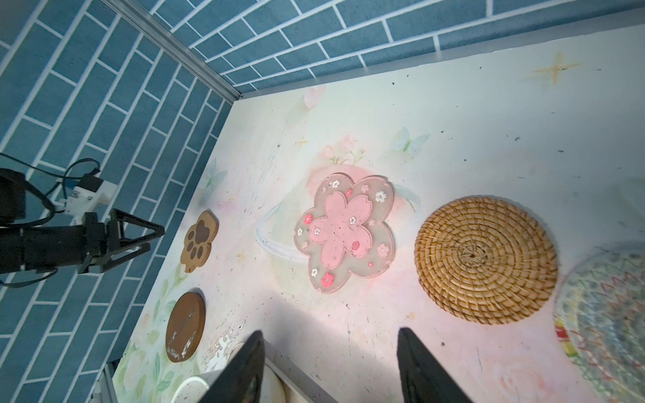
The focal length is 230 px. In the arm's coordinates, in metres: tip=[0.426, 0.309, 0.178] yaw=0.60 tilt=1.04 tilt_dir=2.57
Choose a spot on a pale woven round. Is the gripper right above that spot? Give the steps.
Pale woven round: pixel (484, 252)
Going straight down, the gripper lands at: (419, 333)
Error right in the image ≈ 0.069 m
Error up in the image ≈ 0.063 m
Image right, in the arm's axes = (cos(yaw), sin(yaw)) = (cos(0.60), sin(0.60)) = (0.825, 0.565)
Image up, in the arm's axes = (-sin(yaw), cos(yaw)) = (-0.565, 0.825)
Move = error right · image right + error up · image up = 0.069 · (0.825, 0.565) + 0.063 · (-0.565, 0.825) = (0.021, 0.091) m
Target = tip + move = (0.426, 0.309) + (0.021, 0.091) = (0.447, 0.400) m
Length of the move = √(0.021² + 0.091²) = 0.093 m
Lined up (within 0.02 m)? 0.093 ≥ 0.02, so no
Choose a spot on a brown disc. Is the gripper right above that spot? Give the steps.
Brown disc: pixel (184, 330)
Going straight down, the gripper lands at: (419, 333)
Error right in the image ≈ -0.408 m
Error up in the image ≈ -0.005 m
Image right, in the arm's axes = (cos(yaw), sin(yaw)) = (cos(0.60), sin(0.60)) = (0.825, 0.565)
Image up, in the arm's axes = (-sin(yaw), cos(yaw)) = (-0.565, 0.825)
Move = error right · image right + error up · image up = -0.408 · (0.825, 0.565) + (-0.005) · (-0.565, 0.825) = (-0.334, -0.235) m
Target = tip + move = (0.426, 0.309) + (-0.334, -0.235) = (0.092, 0.074) m
Length of the move = √((-0.334)² + (-0.235)²) = 0.408 m
Lined up (within 0.02 m)? 0.408 ≥ 0.02, so no
